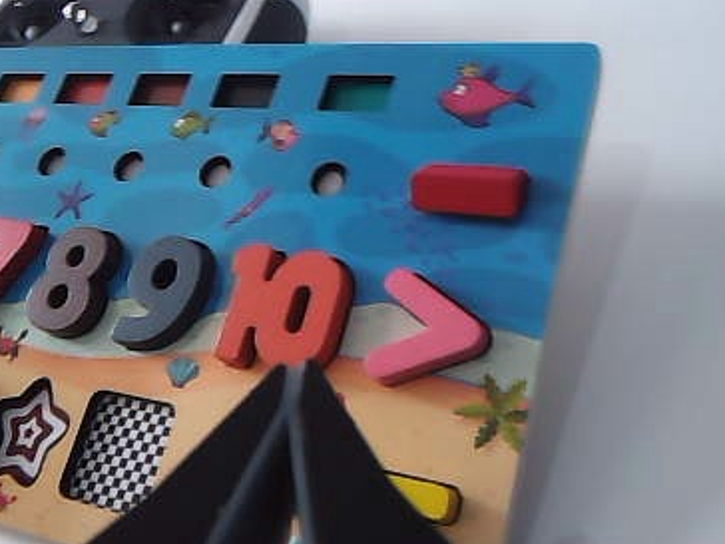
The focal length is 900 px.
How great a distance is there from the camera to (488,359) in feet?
0.802

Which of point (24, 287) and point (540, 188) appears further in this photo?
point (24, 287)

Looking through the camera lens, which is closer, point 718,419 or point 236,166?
point 718,419

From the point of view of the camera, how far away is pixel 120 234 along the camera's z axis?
311 millimetres

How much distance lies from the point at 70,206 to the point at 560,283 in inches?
6.90

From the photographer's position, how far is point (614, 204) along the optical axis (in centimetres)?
31.3

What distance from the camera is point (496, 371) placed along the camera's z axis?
0.243 m

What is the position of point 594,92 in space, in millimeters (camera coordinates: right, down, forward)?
(68, -53, 266)

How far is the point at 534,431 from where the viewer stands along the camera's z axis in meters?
0.265

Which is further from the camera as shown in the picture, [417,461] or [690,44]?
[690,44]

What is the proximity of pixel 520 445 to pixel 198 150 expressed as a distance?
0.502 ft

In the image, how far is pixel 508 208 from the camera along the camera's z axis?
0.254 m

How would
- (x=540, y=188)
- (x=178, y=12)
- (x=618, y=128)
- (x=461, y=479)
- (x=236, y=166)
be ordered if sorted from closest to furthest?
(x=461, y=479) → (x=540, y=188) → (x=236, y=166) → (x=618, y=128) → (x=178, y=12)

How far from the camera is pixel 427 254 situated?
0.263 metres

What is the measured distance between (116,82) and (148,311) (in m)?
0.107

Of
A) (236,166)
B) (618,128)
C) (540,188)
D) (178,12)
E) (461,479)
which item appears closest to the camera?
(461,479)

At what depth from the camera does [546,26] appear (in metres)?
0.388

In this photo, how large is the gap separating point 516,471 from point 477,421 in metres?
0.016

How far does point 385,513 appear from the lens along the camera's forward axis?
8.0cm

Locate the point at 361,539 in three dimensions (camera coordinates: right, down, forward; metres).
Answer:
(0.000, 0.022, 0.075)

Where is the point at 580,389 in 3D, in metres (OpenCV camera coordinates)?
(0.064, 0.034, 0.270)

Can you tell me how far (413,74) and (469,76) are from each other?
19mm

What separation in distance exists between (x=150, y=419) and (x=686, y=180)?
0.639ft
